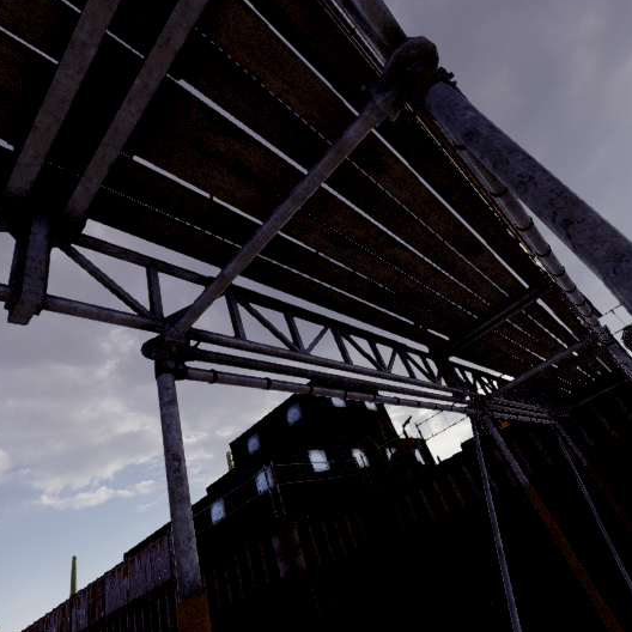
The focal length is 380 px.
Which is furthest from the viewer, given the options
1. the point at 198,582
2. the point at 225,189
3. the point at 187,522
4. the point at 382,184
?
the point at 382,184

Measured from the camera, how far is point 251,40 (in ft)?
4.66

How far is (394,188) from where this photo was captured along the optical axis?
2.23 meters

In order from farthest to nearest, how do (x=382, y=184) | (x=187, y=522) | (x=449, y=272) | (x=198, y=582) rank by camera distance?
(x=449, y=272), (x=382, y=184), (x=187, y=522), (x=198, y=582)

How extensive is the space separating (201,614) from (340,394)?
154 cm

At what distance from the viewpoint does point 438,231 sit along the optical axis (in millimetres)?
2686

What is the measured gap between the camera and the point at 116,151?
154 centimetres

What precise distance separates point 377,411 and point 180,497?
17.8 meters

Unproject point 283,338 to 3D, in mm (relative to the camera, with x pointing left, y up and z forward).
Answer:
(207, -139, 2435)

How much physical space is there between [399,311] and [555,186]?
8.84 feet

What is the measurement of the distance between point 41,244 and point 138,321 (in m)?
0.47

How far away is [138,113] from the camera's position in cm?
146

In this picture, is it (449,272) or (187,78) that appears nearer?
(187,78)

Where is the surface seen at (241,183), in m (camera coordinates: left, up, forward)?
(0.37, 0.67, 1.92)

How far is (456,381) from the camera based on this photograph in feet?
14.0

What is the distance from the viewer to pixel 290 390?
2.28m

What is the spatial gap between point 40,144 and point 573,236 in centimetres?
176

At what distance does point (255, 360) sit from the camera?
218 cm

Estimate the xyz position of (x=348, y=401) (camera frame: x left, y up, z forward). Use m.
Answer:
(-1.49, -3.84, 17.26)

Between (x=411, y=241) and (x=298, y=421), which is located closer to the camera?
(x=411, y=241)

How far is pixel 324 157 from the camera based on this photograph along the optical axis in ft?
4.19

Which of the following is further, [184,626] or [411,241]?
[411,241]

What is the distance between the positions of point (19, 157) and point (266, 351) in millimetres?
1394
